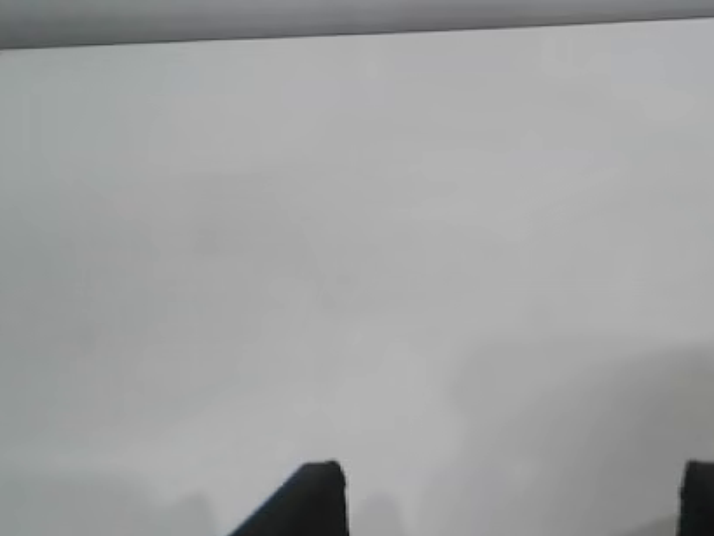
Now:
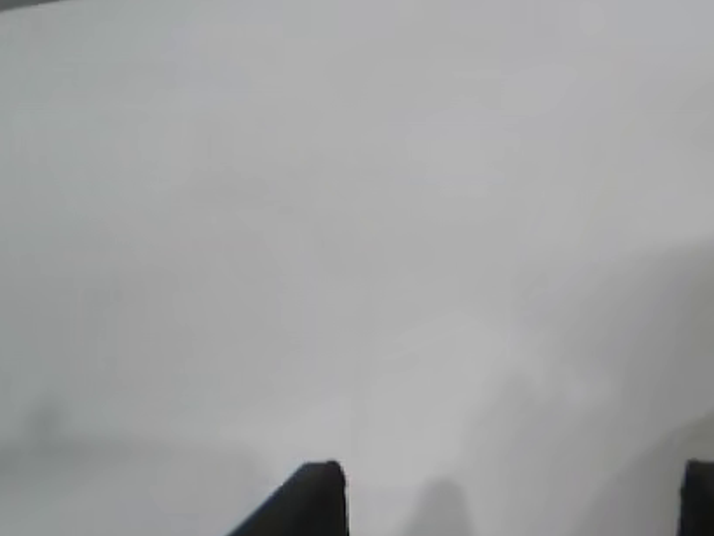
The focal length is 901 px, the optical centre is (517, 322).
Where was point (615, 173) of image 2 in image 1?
[604, 292]
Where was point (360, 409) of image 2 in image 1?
hidden
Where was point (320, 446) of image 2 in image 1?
hidden
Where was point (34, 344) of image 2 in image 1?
out of view
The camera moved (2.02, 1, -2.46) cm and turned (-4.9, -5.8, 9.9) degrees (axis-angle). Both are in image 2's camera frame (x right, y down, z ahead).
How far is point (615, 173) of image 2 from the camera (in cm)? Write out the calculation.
Match in image 1: (604, 292)
Lens distortion: small
Without the rotation = (604, 292) rotated by (4.9, 5.8, -9.9) degrees = (684, 191)
Shift in x = 684 - 615 = 69 px
Pixels from centre = 684 - 517 = 167 px
Depth = (focal length × move right - pixels from centre × move ahead) / shift = (901 × 2.02 - 167 × (-2.46)) / 69 = (1820.02 - (-410.82)) / 69 = 2230.84 / 69 = 32.3 cm
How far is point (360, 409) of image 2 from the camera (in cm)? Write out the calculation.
Match in image 1: hidden, so can't triangulate
Depth ≈ 27.5 cm
